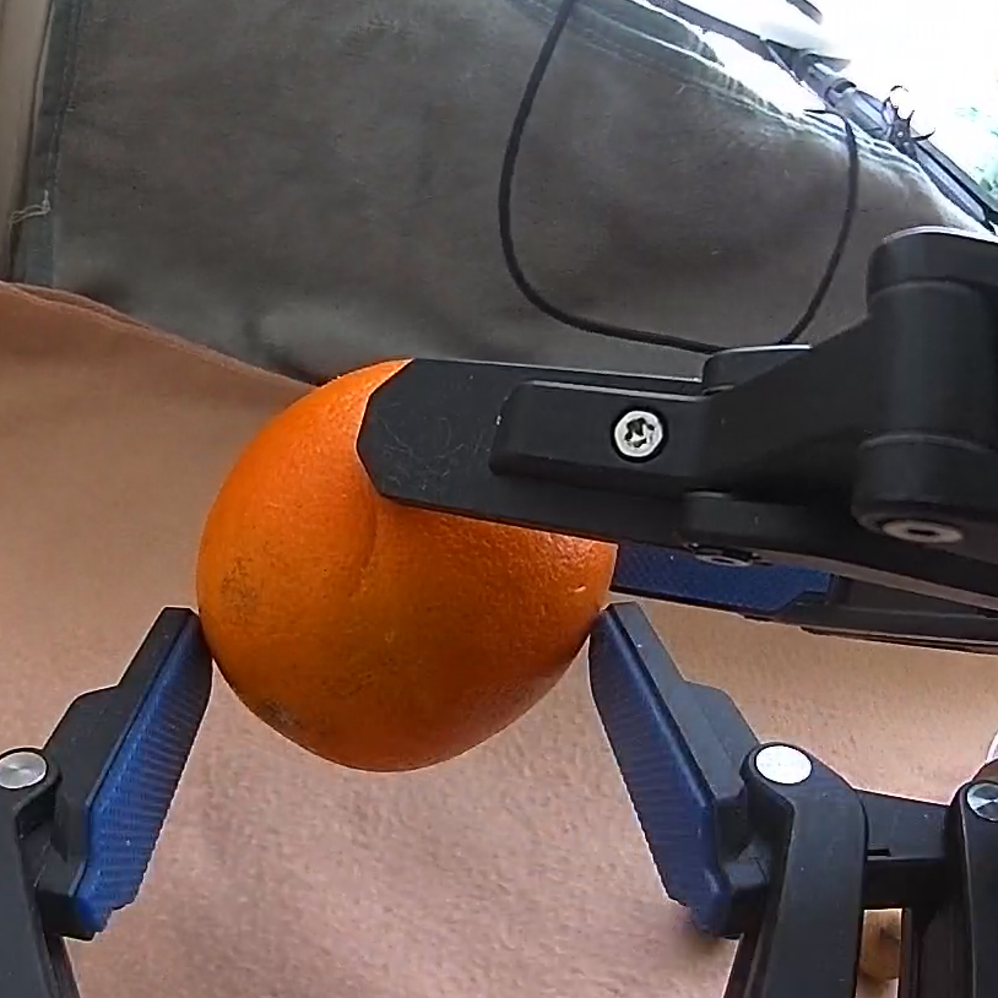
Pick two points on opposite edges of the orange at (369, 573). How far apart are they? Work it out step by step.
Physical span: about 5.5 cm
Endpoints: (239, 460), (525, 710)
Apparent span = sqrt((525 - 239)^2 + (710 - 460)^2) = 380 px
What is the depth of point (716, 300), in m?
0.298
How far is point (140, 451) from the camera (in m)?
0.270
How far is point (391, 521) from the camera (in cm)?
9.7
